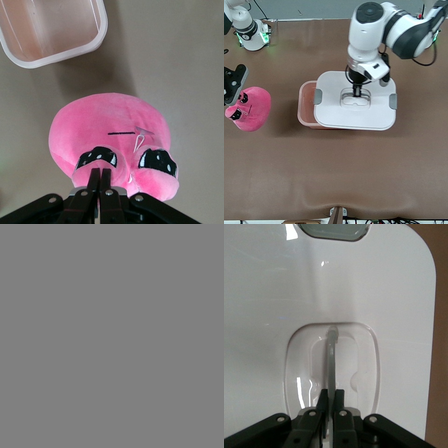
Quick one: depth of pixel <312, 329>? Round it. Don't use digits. Seventeen centimetres
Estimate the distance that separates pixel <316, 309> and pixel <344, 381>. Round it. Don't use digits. Eight centimetres
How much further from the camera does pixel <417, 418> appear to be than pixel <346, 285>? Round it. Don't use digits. Three centimetres
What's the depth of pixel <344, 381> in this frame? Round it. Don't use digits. Eighteen centimetres
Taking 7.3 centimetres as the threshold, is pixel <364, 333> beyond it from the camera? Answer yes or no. Yes
